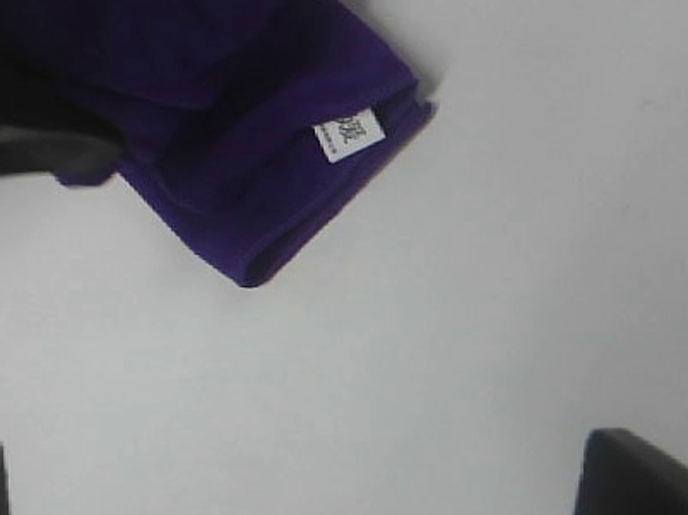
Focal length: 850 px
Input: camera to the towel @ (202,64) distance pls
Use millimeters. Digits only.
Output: 309
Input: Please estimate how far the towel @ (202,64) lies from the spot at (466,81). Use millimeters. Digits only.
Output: 99
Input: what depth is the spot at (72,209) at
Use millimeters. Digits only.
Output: 364
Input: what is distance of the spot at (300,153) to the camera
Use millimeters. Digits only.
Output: 324
